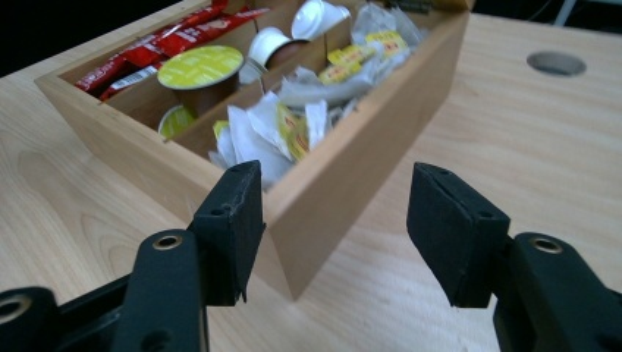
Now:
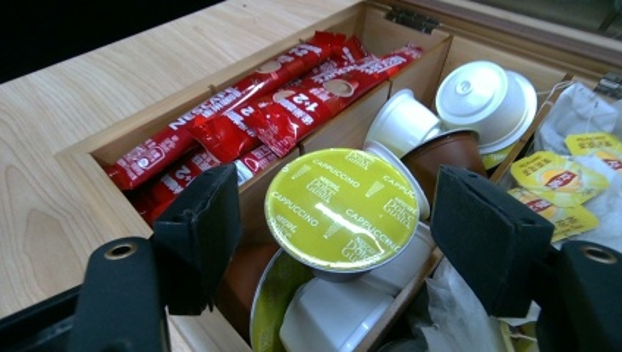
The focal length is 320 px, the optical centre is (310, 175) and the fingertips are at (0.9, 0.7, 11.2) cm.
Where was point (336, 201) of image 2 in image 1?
[197, 64]
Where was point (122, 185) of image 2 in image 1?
[82, 89]
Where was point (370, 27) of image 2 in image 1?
out of view
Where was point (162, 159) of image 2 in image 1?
[104, 74]
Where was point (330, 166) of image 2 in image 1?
[197, 52]
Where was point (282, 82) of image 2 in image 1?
[183, 28]
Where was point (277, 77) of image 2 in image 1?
[181, 25]
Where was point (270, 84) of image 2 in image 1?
[175, 30]
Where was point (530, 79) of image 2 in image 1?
[350, 9]
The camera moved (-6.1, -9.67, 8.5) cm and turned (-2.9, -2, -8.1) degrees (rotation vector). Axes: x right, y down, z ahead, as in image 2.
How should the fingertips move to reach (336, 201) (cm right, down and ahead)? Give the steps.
Same point in image 1: (197, 64)
Lens distortion: small
Without the rotation = (197, 64) rotated by (2.9, 2, 8.1) degrees = (225, 33)
Shift in y = 33 - 201 = -168 px
Pixels from centre = 33 - 175 = -142 px
Depth = (focal length × move down - pixels from centre × move ahead) / shift = (320 × (-9.67) - (-142) × 8.5) / (-168) = (-3094.4 - (-1207)) / (-168) = -1887.4 / (-168) = 11.2 cm
Right of the camera = (x - centre x) × depth / focal length = (336 - 310) × 11.2 / 320 = 0.9 cm
Down from the camera = (y - centre y) × depth / focal length = (201 - 175) × 11.2 / 320 = 0.9 cm
From the fingertips = (right, down, depth) - fingertips = (0.9, 0.9, 11.2) - (0.9, 0.7, 11.2) = (0.0, 0.2, 0.0) cm
Between the fingers? yes
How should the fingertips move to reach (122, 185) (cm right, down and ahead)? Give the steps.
Same point in image 1: (82, 89)
Lens distortion: small
Without the rotation = (82, 89) rotated by (2.9, 2, 8.1) degrees = (110, 43)
Shift in y = 43 - 185 = -142 px
Pixels from centre = 43 - 175 = -132 px
Depth = (focal length × move down - pixels from centre × move ahead) / shift = (320 × (-9.67) - (-132) × 8.5) / (-142) = (-3094.4 - (-1122)) / (-142) = -1972.4 / (-142) = 13.9 cm
Right of the camera = (x - centre x) × depth / focal length = (122 - 310) × 13.9 / 320 = -8.2 cm
Down from the camera = (y - centre y) × depth / focal length = (185 - 175) × 13.9 / 320 = 0.4 cm
From the fingertips = (right, down, depth) - fingertips = (-8.2, 0.4, 13.9) - (0.9, 0.7, 11.2) = (-9.1, -0.3, 2.7) cm
Between the fingers? no
